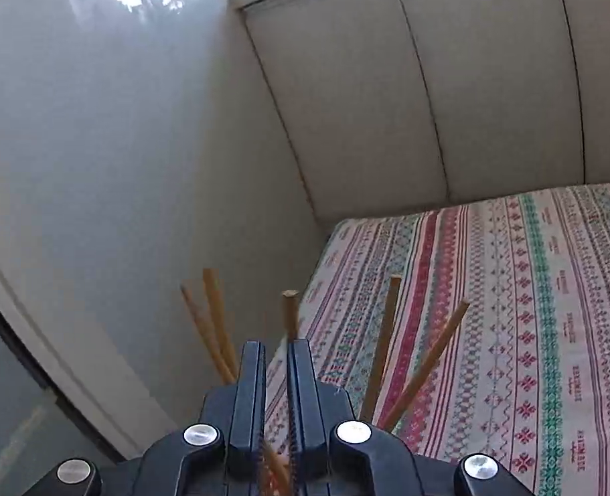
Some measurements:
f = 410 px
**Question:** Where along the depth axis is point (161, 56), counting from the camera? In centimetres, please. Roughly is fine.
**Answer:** 66 cm

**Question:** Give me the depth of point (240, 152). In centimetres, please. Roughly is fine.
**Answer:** 89 cm

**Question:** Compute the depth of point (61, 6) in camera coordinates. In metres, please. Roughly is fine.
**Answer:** 0.45 m

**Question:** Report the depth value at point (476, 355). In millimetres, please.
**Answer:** 370 mm

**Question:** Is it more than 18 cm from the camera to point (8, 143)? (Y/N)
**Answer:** Y

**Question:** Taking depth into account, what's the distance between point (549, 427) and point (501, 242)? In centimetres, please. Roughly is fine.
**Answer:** 28 cm

